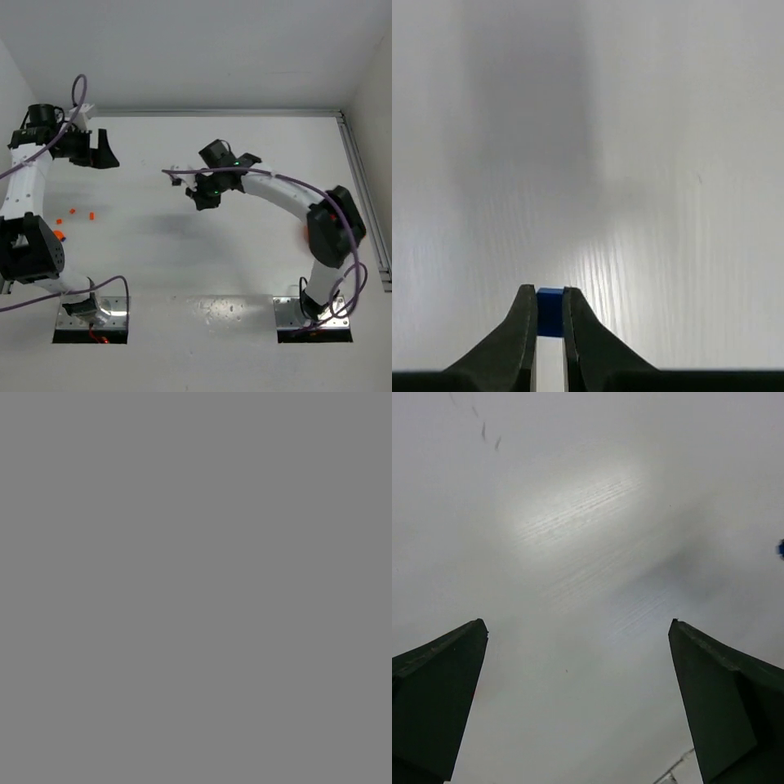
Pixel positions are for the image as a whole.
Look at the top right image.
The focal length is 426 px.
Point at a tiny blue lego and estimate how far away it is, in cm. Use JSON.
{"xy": [549, 315], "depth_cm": 13.6}
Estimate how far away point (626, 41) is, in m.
0.23
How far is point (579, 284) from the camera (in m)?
0.25
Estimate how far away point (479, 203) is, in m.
0.24
